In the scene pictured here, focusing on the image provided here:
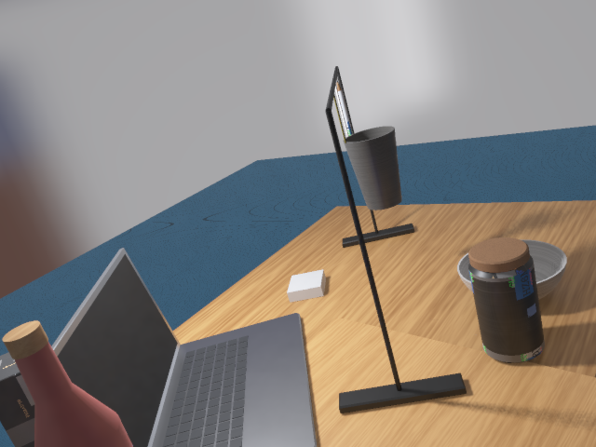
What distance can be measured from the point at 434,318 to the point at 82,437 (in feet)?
1.811

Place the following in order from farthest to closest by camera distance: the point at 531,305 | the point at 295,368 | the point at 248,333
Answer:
the point at 248,333, the point at 295,368, the point at 531,305

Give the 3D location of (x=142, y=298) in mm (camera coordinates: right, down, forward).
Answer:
(-257, 124, 864)

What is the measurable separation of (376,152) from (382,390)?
319 millimetres

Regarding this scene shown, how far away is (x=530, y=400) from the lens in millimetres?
615

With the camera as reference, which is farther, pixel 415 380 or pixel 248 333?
pixel 248 333

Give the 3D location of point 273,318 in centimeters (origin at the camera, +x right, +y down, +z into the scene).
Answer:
(-4.4, 17.0, 93.6)

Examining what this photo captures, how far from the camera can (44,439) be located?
17.23 inches

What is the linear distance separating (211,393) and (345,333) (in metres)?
0.230

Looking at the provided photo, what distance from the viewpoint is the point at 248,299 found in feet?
3.497

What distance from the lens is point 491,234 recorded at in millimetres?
1039

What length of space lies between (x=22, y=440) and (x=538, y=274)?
0.754 metres

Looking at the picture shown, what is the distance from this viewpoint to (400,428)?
2.064 feet

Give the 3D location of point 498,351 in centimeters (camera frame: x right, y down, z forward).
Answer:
(25.8, 16.4, 67.8)

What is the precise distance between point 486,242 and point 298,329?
348mm

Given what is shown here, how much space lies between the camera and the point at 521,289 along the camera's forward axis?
0.637m

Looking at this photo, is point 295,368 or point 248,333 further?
point 248,333

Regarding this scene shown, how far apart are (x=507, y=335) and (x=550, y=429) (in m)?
0.123

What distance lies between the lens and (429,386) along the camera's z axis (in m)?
0.665

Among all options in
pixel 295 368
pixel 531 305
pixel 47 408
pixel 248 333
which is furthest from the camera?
pixel 248 333

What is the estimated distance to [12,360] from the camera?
61.5 cm

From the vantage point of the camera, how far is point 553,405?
1.966 ft
